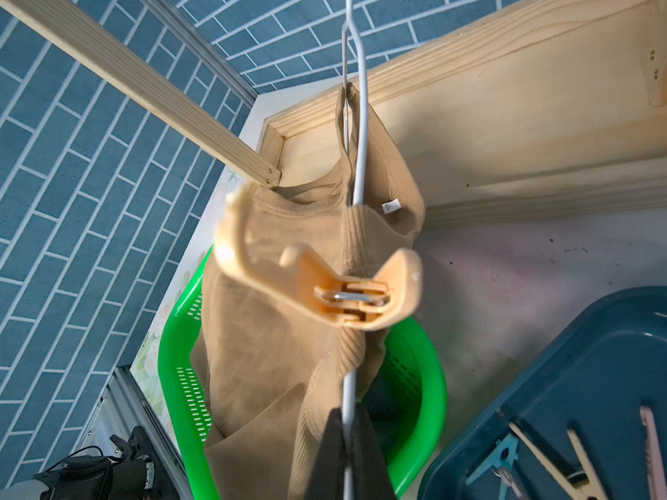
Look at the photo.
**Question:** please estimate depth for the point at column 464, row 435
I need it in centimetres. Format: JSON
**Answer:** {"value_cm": 20.1}

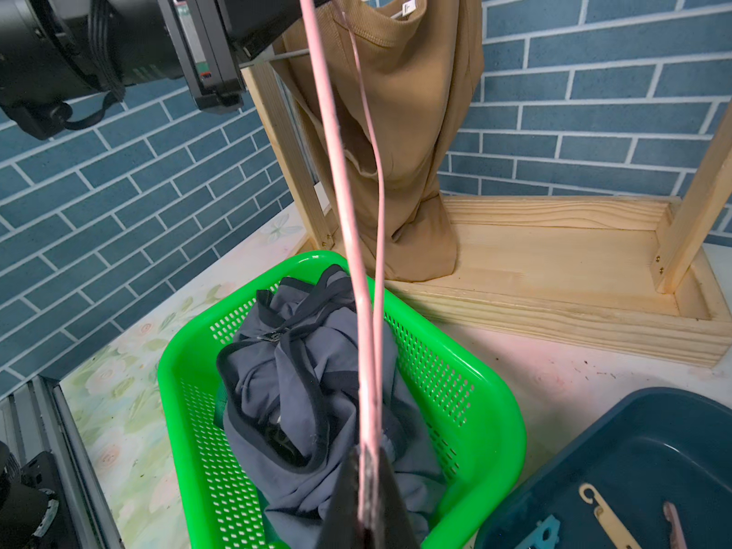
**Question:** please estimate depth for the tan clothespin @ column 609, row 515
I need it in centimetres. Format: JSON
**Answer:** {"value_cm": 23.8}

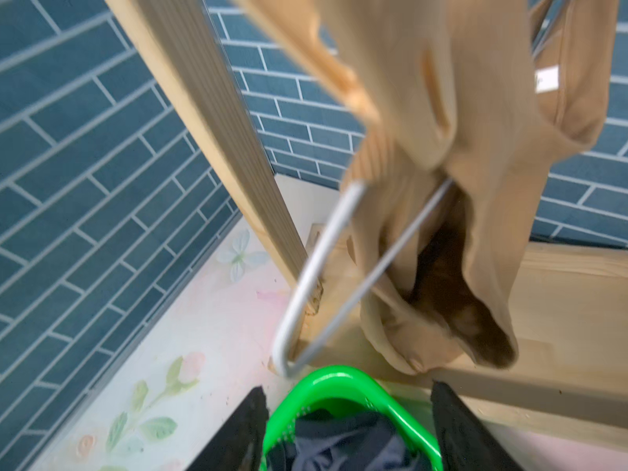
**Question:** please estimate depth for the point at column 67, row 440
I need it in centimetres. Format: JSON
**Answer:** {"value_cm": 42.3}

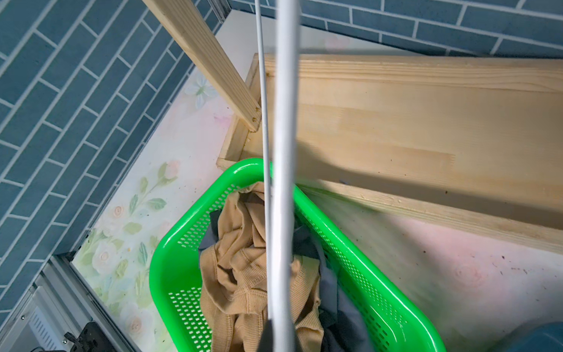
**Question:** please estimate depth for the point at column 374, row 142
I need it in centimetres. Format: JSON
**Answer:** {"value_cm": 45.5}

